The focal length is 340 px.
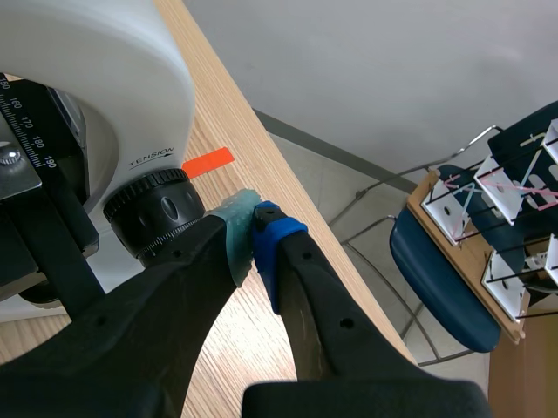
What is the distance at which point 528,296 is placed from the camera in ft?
3.471

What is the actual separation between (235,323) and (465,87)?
1105 mm

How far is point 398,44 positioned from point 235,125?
783 mm

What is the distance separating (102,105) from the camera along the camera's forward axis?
13.0cm

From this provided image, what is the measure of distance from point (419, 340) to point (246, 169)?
49.20 inches

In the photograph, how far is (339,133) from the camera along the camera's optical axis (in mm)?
1346

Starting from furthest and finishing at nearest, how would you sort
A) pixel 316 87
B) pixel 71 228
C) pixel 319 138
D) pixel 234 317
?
pixel 319 138 > pixel 316 87 > pixel 234 317 > pixel 71 228

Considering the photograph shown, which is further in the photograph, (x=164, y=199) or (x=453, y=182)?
(x=453, y=182)

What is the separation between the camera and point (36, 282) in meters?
0.137

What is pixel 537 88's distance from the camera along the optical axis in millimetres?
1060

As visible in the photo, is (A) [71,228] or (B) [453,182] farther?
(B) [453,182]

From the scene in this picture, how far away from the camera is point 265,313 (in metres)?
0.360

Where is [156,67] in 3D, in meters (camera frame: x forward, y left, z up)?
(0.130, 0.049, 0.054)

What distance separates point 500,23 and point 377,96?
389mm

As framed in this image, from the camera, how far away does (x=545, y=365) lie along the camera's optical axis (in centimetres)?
126.2

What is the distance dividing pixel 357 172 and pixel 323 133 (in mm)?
277

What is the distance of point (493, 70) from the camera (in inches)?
40.48

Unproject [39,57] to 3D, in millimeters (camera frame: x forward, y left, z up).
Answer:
(98, 72, 44)

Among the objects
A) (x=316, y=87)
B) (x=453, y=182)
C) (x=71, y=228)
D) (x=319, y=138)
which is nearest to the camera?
(x=71, y=228)

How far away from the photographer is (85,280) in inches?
5.23

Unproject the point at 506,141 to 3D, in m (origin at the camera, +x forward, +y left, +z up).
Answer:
(0.942, -0.619, 0.184)

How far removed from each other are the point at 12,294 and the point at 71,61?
0.310 feet

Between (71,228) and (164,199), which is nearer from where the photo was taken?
(71,228)
